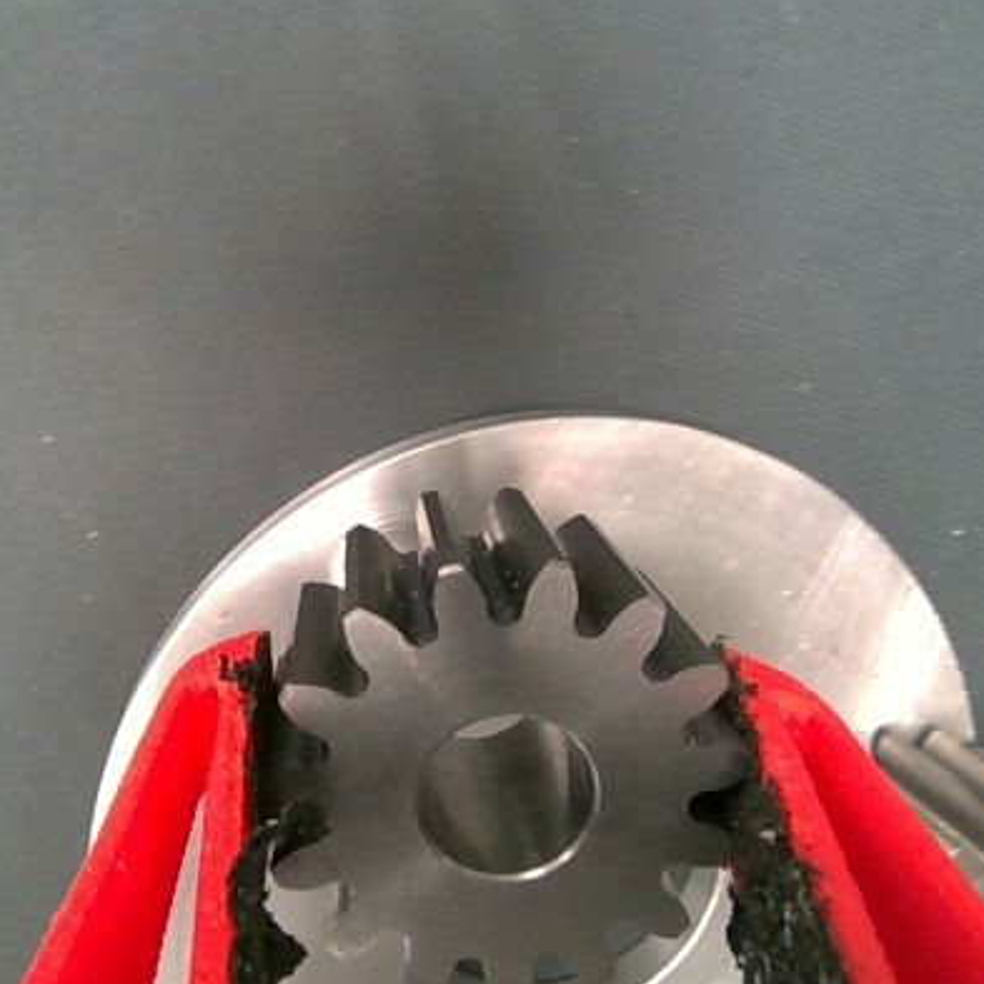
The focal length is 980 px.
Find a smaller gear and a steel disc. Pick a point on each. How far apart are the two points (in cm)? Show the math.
Smaller gear: pixel (507, 797), depth ≈ 9.1 cm
Steel disc: pixel (754, 519), depth ≈ 15.0 cm
Gap across the image ≈ 5.0 cm
Depth gap = 15.0 - 9.1 = 5.9 cm
Straight-line distance = sqrt(gap across the image^2 + depth gap^2) = sqrt(5.0^2 + 5.9^2) = 7.7 cm
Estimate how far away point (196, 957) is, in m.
0.066
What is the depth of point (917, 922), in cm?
6.9
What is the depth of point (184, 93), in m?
0.133
